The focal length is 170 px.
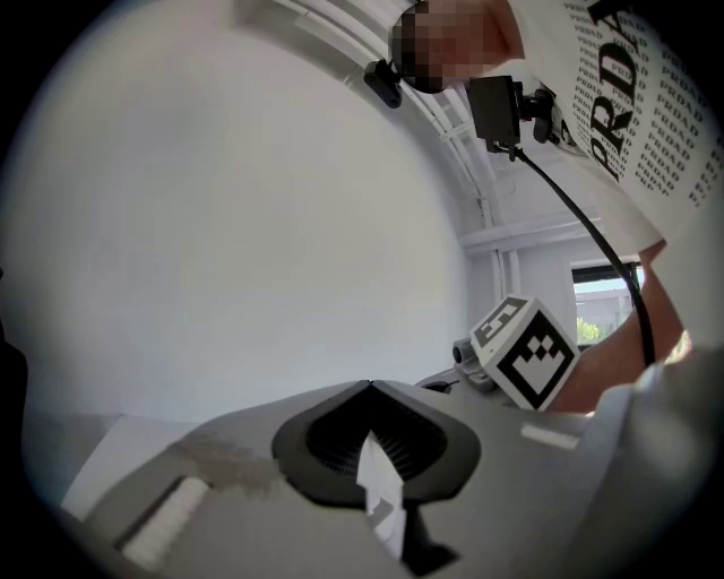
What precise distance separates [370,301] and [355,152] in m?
0.743

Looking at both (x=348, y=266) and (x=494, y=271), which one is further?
(x=494, y=271)

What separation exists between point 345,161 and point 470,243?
1452 mm

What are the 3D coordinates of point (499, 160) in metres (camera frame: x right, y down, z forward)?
(1.629, -1.565, 1.428)

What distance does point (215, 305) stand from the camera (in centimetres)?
35.5

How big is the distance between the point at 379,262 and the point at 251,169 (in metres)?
0.608

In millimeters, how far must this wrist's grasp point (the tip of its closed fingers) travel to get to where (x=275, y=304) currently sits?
442

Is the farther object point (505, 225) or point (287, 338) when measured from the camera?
point (505, 225)

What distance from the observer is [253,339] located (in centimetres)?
41.4

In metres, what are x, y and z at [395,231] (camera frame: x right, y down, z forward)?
(0.164, -0.307, 0.862)

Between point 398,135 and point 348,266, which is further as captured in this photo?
point 398,135

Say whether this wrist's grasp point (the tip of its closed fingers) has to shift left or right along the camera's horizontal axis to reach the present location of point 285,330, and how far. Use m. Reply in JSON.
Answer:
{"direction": "left", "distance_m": 0.242}

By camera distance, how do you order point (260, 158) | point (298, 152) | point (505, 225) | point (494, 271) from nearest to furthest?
point (260, 158), point (298, 152), point (505, 225), point (494, 271)

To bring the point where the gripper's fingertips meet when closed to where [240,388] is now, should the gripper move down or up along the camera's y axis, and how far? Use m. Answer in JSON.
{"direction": "down", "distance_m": 0.220}

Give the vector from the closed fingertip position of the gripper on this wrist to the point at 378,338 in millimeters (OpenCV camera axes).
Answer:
(54, 161, 614)

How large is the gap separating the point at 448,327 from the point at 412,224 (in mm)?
822

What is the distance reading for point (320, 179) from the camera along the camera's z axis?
0.583 metres

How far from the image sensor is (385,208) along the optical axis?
2.699 feet

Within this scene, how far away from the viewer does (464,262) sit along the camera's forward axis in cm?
162.2

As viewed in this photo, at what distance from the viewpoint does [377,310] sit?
731 millimetres

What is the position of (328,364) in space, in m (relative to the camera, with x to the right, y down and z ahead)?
(-0.123, 0.262, 0.558)

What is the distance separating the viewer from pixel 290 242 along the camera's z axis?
19.77 inches

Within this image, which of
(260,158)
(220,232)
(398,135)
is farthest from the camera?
(398,135)

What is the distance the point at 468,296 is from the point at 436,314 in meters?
0.823

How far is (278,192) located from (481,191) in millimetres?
2101

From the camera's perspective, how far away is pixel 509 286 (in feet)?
4.707

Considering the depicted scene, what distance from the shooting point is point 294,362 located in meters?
0.484
